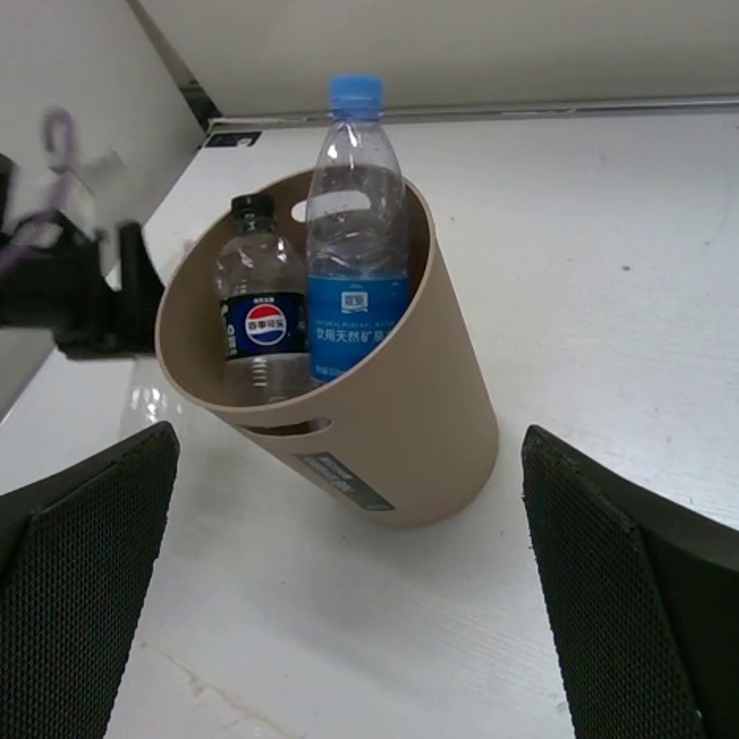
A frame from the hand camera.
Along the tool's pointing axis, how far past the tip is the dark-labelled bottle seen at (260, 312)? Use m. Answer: 0.199
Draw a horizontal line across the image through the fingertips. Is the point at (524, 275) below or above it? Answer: above
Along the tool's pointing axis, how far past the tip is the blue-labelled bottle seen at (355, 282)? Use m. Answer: 0.189
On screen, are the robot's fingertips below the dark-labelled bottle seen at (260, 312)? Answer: yes
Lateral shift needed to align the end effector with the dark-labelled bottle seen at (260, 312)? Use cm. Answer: 6.8 left
